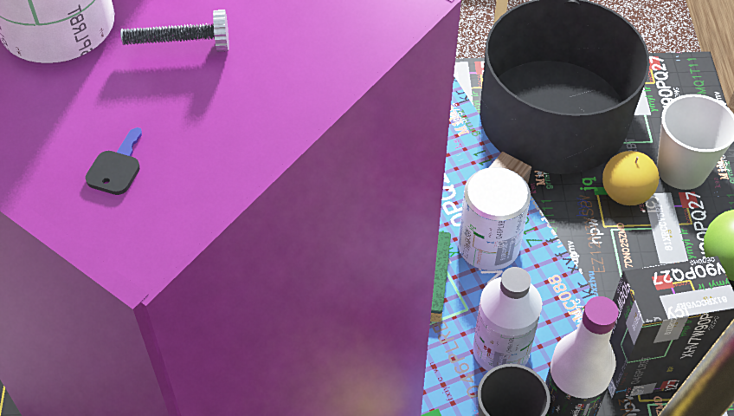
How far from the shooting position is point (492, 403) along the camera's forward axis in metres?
1.127

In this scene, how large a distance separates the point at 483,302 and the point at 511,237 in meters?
0.123

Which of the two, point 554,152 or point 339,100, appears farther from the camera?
point 554,152

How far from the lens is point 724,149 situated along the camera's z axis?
126.5 cm

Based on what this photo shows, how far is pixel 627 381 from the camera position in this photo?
114.0 centimetres

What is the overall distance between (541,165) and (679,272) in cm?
31.1

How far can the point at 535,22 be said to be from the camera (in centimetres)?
140.1

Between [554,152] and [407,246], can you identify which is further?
[554,152]

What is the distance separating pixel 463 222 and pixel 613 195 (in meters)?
0.203

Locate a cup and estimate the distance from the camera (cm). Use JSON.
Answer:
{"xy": [693, 131], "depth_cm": 134.5}

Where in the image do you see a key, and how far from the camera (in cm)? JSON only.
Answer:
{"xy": [115, 167], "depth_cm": 58.4}

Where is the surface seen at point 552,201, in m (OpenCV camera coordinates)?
(0.229, -0.008, 1.328)

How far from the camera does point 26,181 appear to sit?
58.3cm

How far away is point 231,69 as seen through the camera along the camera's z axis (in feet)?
2.070

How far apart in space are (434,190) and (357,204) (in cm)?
12.5

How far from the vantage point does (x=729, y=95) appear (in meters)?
2.573

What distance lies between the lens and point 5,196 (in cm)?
57.6

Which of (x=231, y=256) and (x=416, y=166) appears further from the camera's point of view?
(x=416, y=166)

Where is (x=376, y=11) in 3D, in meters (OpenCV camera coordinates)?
(0.006, -0.120, 0.659)
